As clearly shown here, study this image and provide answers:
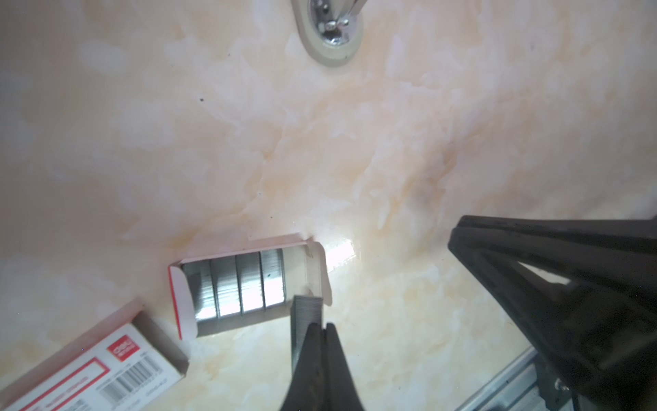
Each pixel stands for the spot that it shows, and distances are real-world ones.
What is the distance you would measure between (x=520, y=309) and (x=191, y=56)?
203 millimetres

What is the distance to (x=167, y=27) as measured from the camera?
109 millimetres

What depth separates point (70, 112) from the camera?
10.2 centimetres

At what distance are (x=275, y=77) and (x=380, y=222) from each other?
106 mm

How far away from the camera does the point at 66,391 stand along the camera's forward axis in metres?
0.105

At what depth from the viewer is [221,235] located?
0.128 metres

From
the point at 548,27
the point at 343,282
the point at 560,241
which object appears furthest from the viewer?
the point at 548,27

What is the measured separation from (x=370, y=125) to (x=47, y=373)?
21.0cm

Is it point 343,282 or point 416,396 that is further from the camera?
point 416,396

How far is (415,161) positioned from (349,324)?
11.8 cm

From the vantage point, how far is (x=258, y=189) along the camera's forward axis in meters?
0.131

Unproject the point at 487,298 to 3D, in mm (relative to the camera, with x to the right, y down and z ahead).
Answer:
(150, 78, 205)

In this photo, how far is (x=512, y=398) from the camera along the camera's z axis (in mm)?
234

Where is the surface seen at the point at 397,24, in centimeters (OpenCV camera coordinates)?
(4.9, -10.7, 14.5)

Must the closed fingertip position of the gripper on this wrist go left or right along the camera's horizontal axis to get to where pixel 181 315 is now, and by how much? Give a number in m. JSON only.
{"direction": "left", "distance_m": 0.072}

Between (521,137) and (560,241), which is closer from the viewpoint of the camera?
(560,241)

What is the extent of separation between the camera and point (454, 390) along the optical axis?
20.7 cm

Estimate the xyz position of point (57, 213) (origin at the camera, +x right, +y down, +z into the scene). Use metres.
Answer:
(-0.120, 0.004, 0.105)

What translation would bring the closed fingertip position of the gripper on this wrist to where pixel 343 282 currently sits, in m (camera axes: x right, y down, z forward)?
(0.017, -0.002, 0.062)

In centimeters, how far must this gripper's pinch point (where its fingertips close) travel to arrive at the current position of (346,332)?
7.9

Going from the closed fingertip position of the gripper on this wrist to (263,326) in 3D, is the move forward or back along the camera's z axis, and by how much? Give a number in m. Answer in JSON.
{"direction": "forward", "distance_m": 0.048}

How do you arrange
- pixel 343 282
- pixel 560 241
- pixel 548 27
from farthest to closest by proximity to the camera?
pixel 548 27 → pixel 343 282 → pixel 560 241

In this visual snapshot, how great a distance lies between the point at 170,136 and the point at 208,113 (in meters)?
0.022

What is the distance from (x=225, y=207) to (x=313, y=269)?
6.3cm

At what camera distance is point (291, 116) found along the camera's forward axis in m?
0.132

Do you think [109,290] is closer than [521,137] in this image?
Yes

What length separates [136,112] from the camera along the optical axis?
109 millimetres
